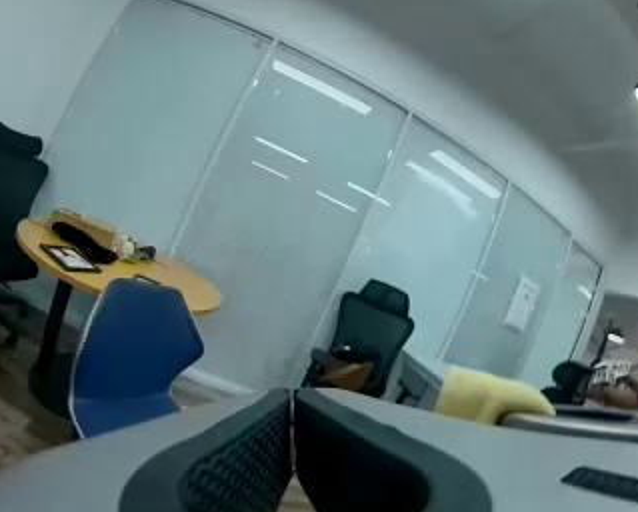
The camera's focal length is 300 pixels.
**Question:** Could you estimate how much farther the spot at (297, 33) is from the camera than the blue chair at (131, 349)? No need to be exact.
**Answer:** By about 1.0 meters.

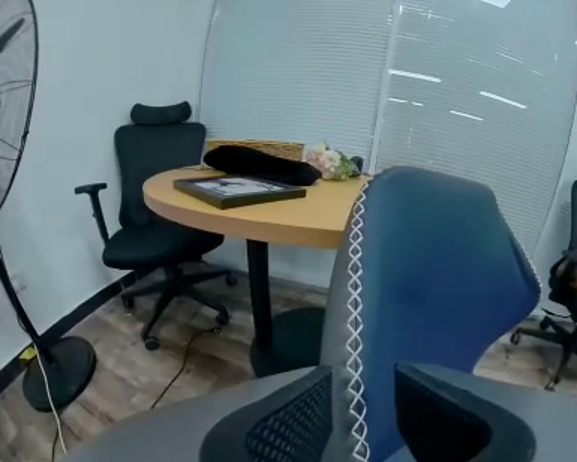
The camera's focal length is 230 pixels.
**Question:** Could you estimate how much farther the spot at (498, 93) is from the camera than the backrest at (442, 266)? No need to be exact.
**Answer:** By about 0.5 meters.

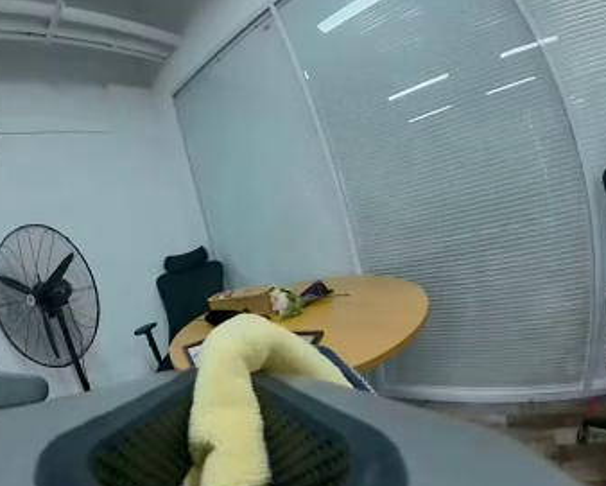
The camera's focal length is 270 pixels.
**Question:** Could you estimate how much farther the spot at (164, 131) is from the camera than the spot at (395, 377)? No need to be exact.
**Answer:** By about 0.5 meters.

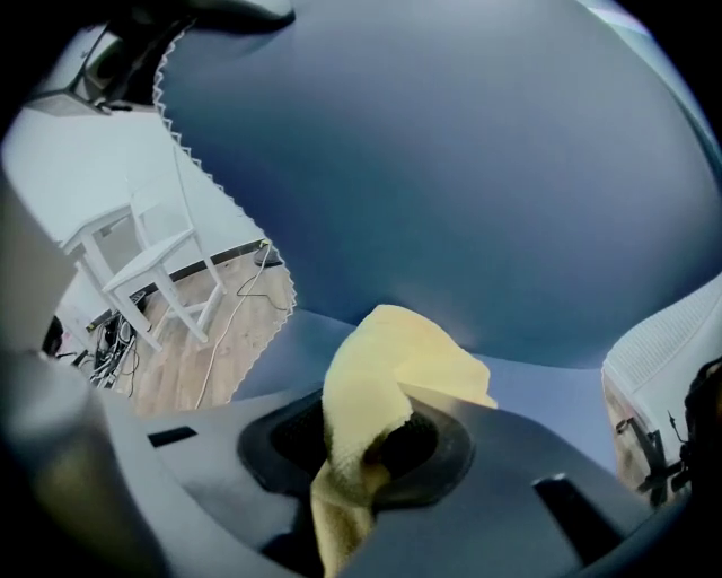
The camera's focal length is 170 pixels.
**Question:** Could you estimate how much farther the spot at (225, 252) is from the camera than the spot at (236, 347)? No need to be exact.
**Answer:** By about 0.6 meters.

